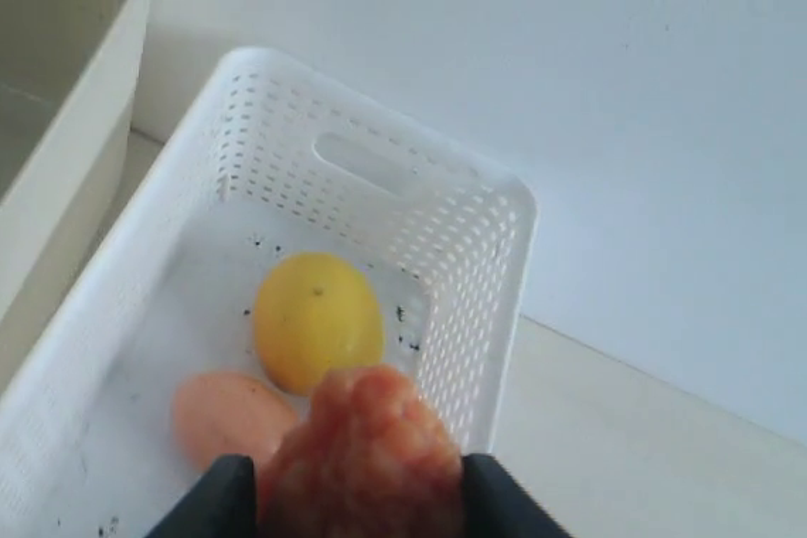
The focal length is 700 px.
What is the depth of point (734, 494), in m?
0.371
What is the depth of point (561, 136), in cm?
28.4
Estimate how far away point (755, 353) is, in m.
0.350
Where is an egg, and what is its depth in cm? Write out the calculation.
Location: (227, 414)
Edges: (173, 424), (296, 414)
Span in the image = √((296 − 173)² + (424 − 414)²) = 123 px
True span ≈ 4.8 cm
Depth = focal length × true span / span in the image = 700 × 4.8 / 123 = 27.3 cm
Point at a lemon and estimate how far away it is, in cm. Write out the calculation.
Location: (317, 317)
Edges: (256, 344), (372, 293)
Span in the image = √((372 − 256)² + (344 − 293)²) = 127 px
True span ≈ 5.4 cm
Depth = focal length × true span / span in the image = 700 × 5.4 / 127 = 29.8 cm
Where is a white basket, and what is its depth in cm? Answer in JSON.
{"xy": [72, 470], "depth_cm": 27.2}
